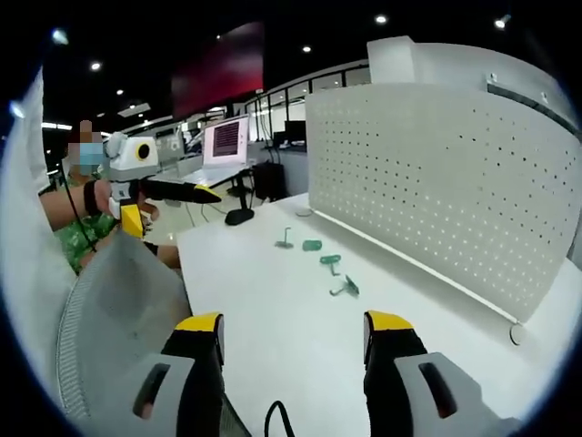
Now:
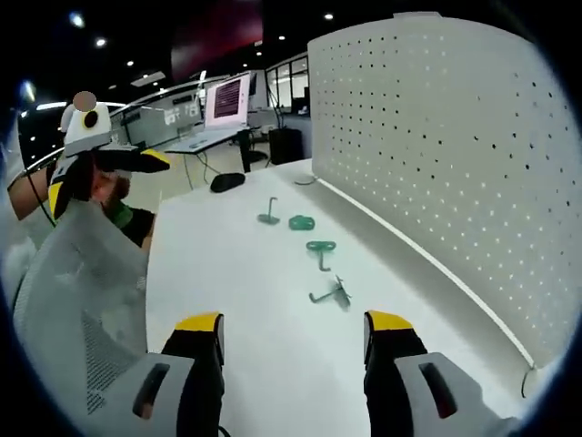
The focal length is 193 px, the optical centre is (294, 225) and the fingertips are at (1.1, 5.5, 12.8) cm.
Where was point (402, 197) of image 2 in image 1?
[393, 222]
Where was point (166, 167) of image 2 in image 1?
[217, 200]
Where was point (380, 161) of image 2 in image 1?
[369, 195]
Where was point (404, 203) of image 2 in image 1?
[394, 227]
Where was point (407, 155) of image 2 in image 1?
[389, 188]
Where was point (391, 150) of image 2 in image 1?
[378, 186]
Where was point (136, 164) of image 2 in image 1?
[188, 196]
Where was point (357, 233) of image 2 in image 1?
[355, 249]
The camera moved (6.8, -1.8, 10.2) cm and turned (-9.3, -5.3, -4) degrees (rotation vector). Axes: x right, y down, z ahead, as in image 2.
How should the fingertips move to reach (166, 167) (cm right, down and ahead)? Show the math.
Same point in image 1: (217, 200)
Lens distortion: too large to triangulate
Depth ~ 18.5 cm
Right of the camera ~ -15.2 cm
Down from the camera ~ -6.9 cm
Offset = (right, down, depth) - fingertips = (-15.2, -6.9, 18.5) - (1.1, 5.5, 12.8) = (-16.3, -12.4, 5.7) cm
If I closed now, would that point be between the fingertips? no
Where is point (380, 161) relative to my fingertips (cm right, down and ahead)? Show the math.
Same point in image 1: (369, 195)
Lens distortion: too large to triangulate
Depth ~ 29.3 cm
Right of the camera ~ 14.7 cm
Down from the camera ~ -10.9 cm
Offset = (right, down, depth) - fingertips = (14.7, -10.9, 29.3) - (1.1, 5.5, 12.8) = (13.6, -16.4, 16.5) cm
If I closed now, would that point be between the fingertips? no
